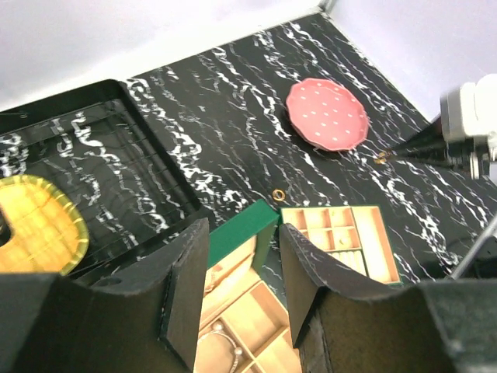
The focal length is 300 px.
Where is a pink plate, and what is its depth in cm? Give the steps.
Location: (328, 116)
Opposite edges: (295, 84), (356, 145)
Size in the image = √((356 - 295)² + (145 - 84)²) = 86 px
Real size ≈ 19.4 cm
Depth = focal length · real size / size in the image = 300 · 19.4 / 86 = 67.7 cm
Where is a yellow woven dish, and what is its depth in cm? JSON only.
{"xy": [49, 240], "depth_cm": 42.1}
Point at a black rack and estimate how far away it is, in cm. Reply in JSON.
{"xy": [85, 139], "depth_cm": 53.1}
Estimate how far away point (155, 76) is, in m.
0.626
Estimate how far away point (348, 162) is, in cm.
66.1
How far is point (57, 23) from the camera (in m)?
0.458
